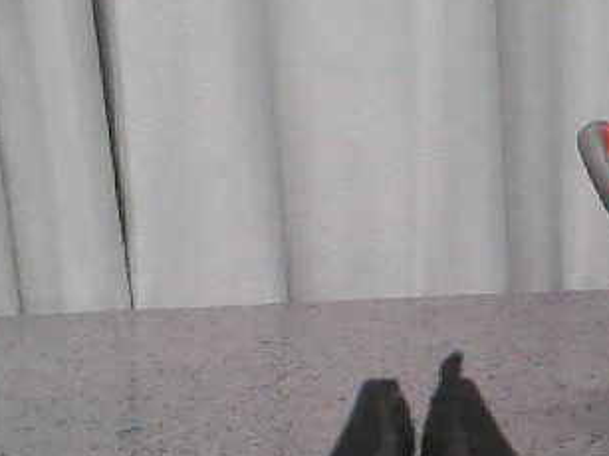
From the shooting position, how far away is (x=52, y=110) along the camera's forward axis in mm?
654

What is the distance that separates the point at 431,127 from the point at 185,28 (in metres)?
0.175

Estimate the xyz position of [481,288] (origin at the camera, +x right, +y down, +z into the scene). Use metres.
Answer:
(0.127, 0.044, 0.701)

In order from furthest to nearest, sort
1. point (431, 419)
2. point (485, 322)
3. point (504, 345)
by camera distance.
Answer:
point (485, 322), point (504, 345), point (431, 419)

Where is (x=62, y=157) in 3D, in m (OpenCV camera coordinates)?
(-0.157, -0.047, 0.663)

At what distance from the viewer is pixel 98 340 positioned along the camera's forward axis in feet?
2.113

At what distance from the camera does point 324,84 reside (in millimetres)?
693

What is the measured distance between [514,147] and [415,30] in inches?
4.74

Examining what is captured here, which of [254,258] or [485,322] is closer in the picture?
[485,322]

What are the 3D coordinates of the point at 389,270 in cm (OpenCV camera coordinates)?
(6.2, 3.1, 71.1)

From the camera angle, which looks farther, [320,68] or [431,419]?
[320,68]

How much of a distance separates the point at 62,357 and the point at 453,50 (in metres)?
0.314

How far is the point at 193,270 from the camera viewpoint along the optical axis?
691 millimetres

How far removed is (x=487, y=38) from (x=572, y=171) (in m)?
0.118

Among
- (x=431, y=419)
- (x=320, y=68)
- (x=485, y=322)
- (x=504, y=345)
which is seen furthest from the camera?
(x=320, y=68)

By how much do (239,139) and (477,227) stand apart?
177mm

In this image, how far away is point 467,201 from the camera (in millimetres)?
679

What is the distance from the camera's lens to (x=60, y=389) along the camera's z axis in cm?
57.8

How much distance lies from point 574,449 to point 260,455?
0.154 meters

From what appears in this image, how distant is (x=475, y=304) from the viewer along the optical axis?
682 mm

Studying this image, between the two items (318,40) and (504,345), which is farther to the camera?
(318,40)

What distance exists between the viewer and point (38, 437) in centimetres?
52.4

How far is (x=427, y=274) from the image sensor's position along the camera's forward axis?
69.7cm
